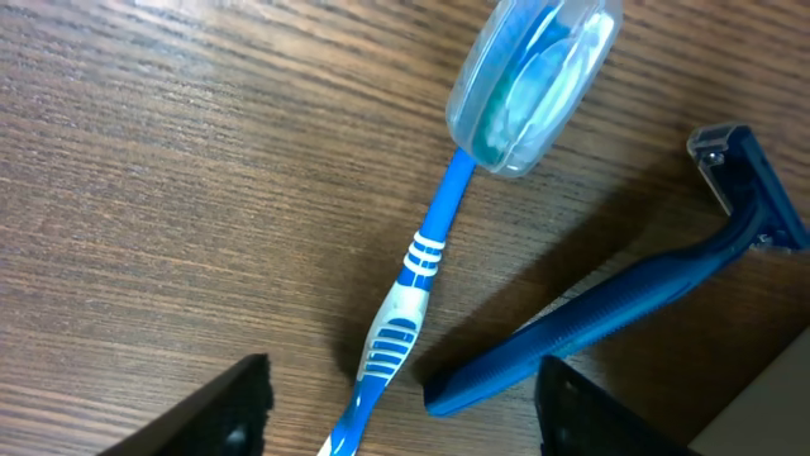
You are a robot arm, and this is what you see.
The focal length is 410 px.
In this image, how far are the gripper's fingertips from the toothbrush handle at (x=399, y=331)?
2.4 cm.

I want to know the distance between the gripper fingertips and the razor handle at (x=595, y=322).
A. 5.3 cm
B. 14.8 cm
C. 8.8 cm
A. 5.3 cm

